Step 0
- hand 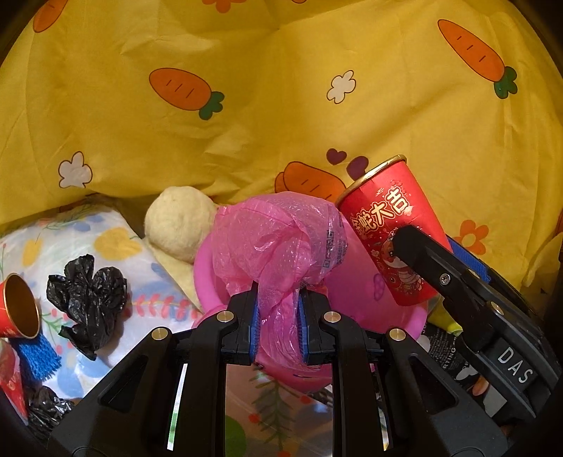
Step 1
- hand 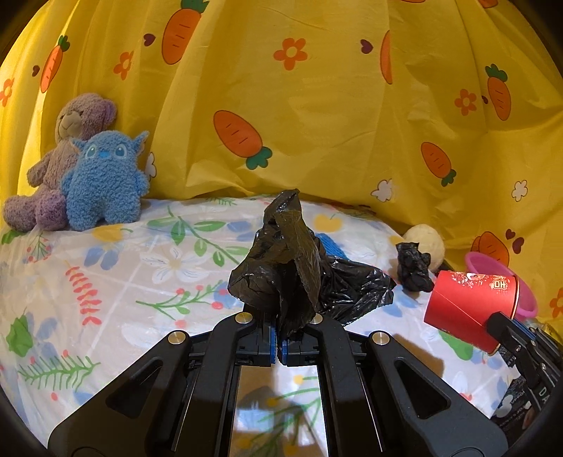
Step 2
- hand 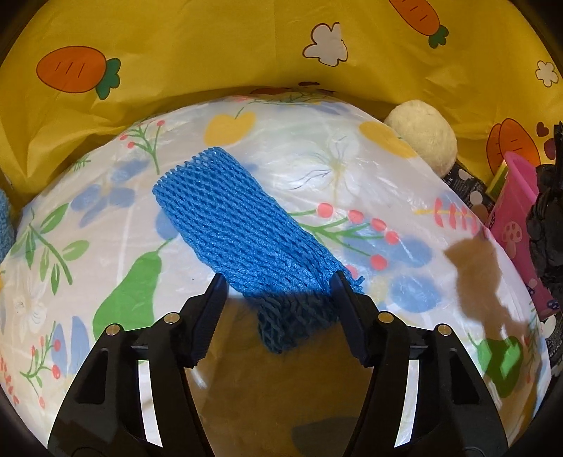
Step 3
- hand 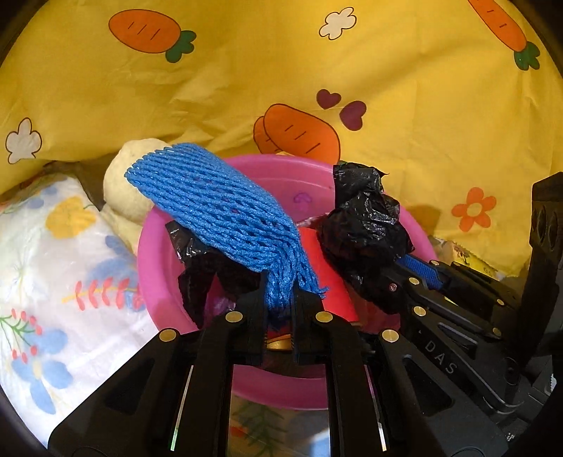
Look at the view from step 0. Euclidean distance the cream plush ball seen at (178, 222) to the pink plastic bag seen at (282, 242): 281 mm
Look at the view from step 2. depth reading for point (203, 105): 242 mm
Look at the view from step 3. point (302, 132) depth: 339 mm
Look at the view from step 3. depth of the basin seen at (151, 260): 106 mm
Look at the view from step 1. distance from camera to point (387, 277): 159 mm
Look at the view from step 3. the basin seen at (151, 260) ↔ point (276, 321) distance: 77 mm
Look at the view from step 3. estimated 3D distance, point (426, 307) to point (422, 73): 297 mm
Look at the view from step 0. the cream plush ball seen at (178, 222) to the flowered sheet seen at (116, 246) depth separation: 74 mm
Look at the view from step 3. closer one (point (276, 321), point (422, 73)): point (276, 321)
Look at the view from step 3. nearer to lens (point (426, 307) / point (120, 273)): point (426, 307)
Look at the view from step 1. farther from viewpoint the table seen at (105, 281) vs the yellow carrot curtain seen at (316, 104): the yellow carrot curtain
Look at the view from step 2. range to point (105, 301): 110 mm
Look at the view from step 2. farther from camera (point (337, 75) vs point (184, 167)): point (337, 75)
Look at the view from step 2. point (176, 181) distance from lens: 161 mm
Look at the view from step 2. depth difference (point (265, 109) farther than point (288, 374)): 138 mm
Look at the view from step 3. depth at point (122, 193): 227 mm
